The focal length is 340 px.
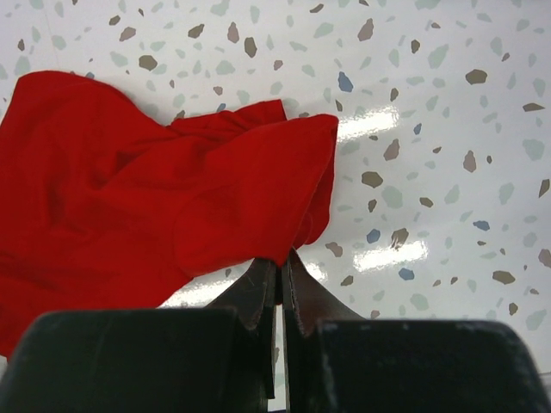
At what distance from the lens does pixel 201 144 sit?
0.32m

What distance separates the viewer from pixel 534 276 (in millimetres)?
327

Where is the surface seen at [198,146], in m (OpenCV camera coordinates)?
(-0.080, -0.062, 0.322)

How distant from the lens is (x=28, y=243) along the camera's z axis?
0.36 metres

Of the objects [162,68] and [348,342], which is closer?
[348,342]

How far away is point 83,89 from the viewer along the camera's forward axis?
345mm

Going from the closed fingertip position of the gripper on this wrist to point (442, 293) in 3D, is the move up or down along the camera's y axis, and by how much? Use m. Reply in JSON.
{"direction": "down", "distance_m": 0.065}

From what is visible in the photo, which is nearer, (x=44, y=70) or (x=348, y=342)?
(x=348, y=342)

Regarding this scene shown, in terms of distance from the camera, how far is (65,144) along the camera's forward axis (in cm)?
35.2

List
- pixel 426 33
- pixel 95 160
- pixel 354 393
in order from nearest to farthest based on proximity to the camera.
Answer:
pixel 354 393
pixel 426 33
pixel 95 160

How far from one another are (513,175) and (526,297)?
12.0 centimetres

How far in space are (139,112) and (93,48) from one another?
0.332 ft

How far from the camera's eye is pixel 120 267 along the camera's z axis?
0.35 m

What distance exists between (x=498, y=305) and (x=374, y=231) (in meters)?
0.14

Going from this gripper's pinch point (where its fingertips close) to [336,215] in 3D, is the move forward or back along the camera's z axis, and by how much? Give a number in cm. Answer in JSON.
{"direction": "forward", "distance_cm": 19.8}

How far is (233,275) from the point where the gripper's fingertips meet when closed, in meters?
0.23

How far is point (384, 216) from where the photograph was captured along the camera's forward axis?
341 millimetres

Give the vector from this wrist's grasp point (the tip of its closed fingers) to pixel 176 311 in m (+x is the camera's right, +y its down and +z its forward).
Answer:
(-0.009, -0.008, -0.115)

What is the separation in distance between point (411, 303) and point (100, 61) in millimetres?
420

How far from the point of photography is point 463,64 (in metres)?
0.32

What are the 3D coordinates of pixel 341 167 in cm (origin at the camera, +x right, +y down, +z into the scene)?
(5.9, -4.5, 34.2)

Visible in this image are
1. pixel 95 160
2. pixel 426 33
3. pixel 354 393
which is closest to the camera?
pixel 354 393

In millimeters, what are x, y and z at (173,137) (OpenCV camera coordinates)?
(-109, -75, 339)

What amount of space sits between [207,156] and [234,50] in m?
0.12

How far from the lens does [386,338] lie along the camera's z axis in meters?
0.03

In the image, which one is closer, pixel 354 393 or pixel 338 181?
pixel 354 393

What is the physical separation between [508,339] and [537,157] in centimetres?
36.7
